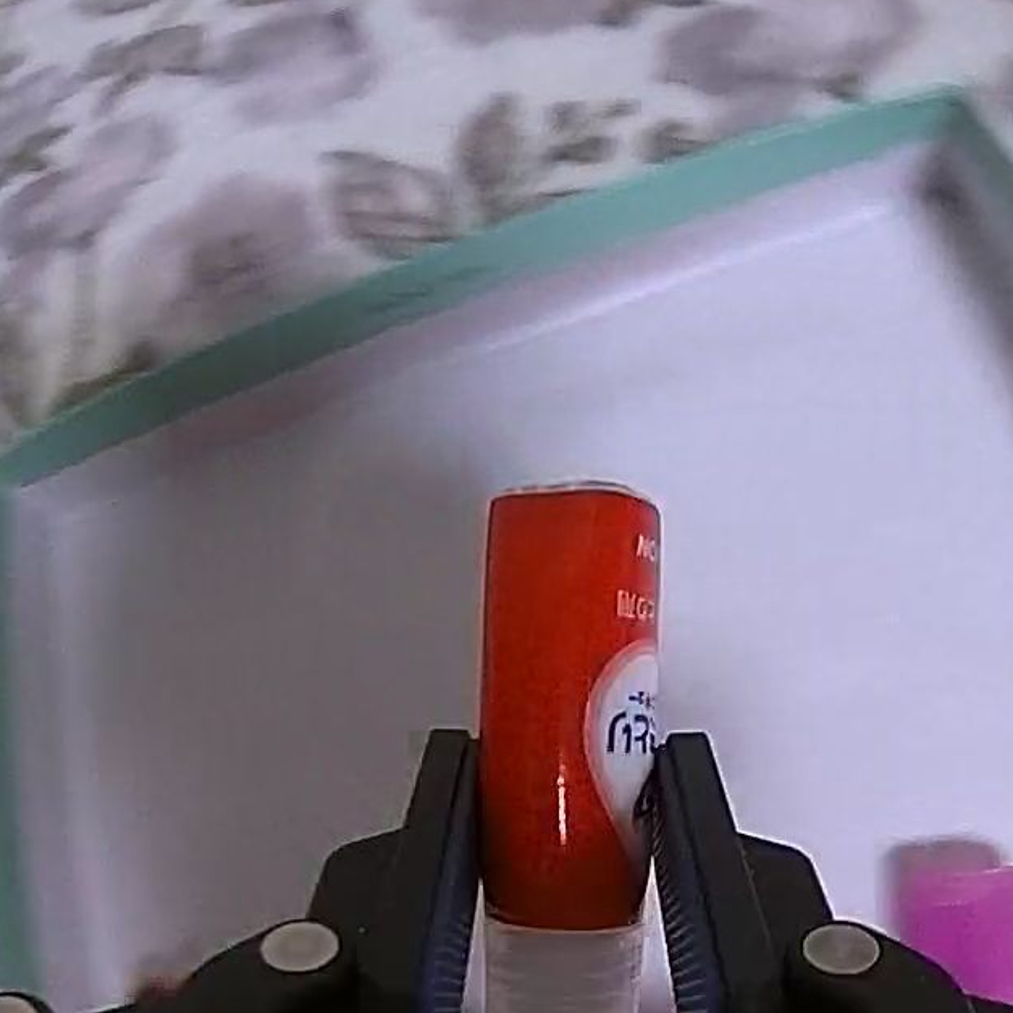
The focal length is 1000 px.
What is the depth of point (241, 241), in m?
0.245
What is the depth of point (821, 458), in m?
0.182
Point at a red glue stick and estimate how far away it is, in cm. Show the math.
Pixel: (572, 684)
Edges: (479, 795), (641, 794)
Size in the image = sqrt((641 - 479)^2 + (795 - 794)^2) = 162 px
Real size ≈ 1.8 cm
Depth = focal length * real size / size in the image = 1000 * 1.8 / 162 = 11.1 cm
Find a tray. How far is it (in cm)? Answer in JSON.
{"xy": [472, 281], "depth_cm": 19.4}
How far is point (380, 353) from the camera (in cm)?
20.5
